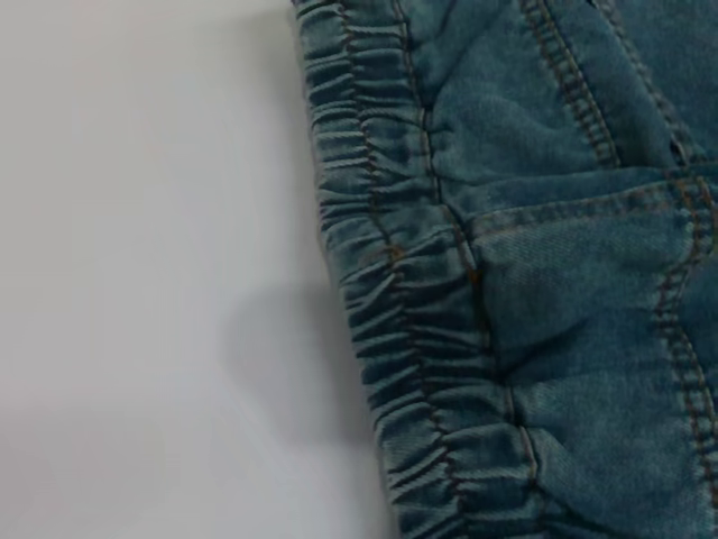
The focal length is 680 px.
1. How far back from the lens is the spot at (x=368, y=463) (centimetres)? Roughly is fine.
23
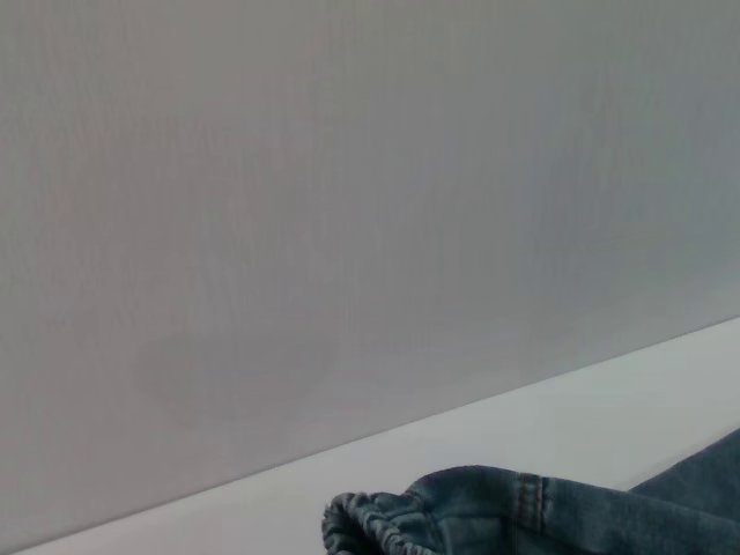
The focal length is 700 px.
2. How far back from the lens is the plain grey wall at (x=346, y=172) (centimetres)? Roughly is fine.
33
